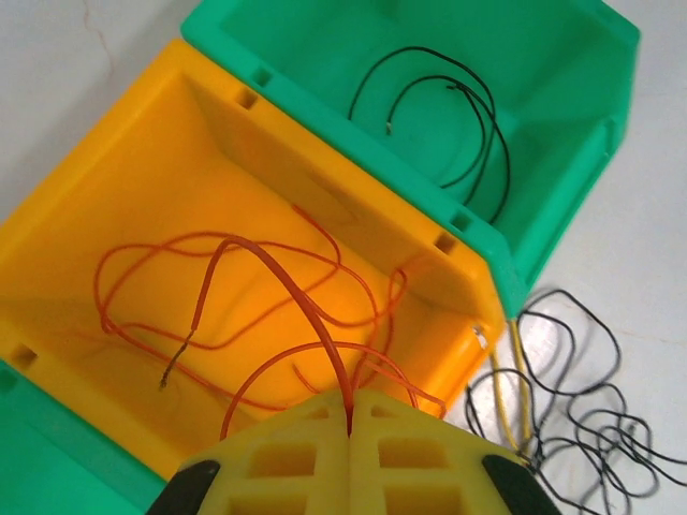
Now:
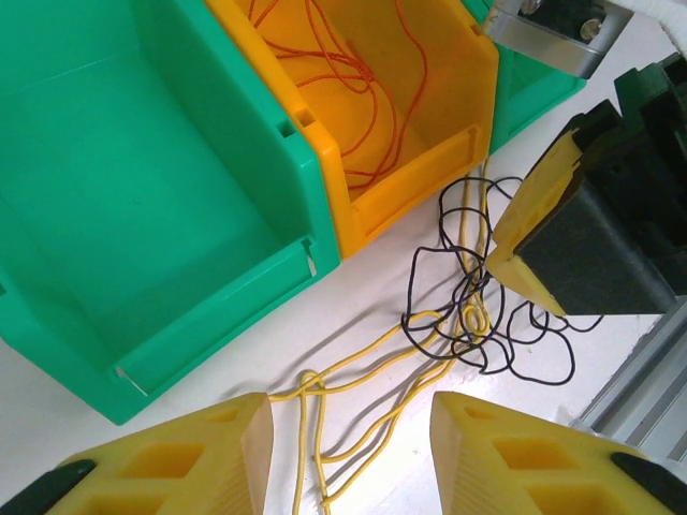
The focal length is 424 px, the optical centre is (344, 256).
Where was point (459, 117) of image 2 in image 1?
[456, 304]
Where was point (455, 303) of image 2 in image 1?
hidden
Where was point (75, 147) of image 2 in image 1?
[42, 491]
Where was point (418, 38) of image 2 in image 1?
[371, 234]
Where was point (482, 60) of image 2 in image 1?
[464, 280]
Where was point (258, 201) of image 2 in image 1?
hidden
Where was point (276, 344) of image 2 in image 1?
out of view
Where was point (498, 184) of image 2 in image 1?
[530, 305]
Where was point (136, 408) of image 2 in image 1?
out of view
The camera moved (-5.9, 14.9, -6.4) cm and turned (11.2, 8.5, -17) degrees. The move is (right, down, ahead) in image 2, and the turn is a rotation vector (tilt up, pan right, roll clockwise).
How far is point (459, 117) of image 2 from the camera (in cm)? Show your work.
Same point in image 1: (456, 304)
Lens distortion: small
With the camera's turn undone = (456, 304) rotated by (-11.2, -8.5, 17) degrees = (364, 410)
Disparity in y = 410 - 117 = 293 px
Pixels from centre = 410 - 256 = 154 px
Depth = (focal length * move down - pixels from centre * move ahead) / disparity = (424 * 14.9 - 154 * (-6.4)) / 293 = (6317.6 - (-985.6)) / 293 = 7303.2 / 293 = 24.9 cm
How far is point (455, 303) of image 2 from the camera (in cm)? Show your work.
Same point in image 1: hidden, so can't triangulate
Estimated depth ~ 26.1 cm
